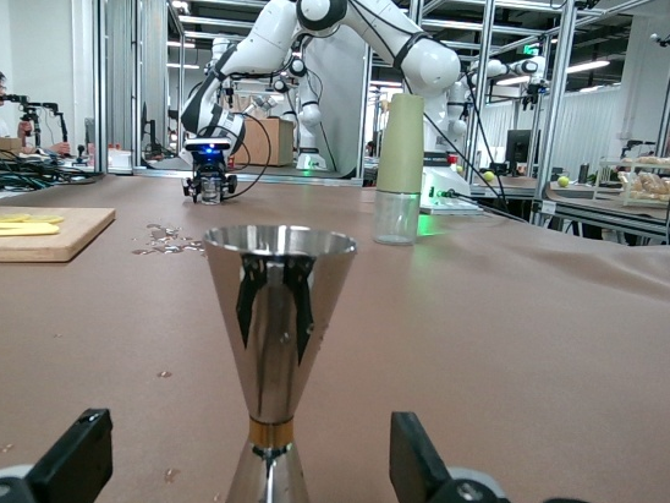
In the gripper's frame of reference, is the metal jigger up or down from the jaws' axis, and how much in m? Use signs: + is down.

-0.055

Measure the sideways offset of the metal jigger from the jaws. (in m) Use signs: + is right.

+0.010

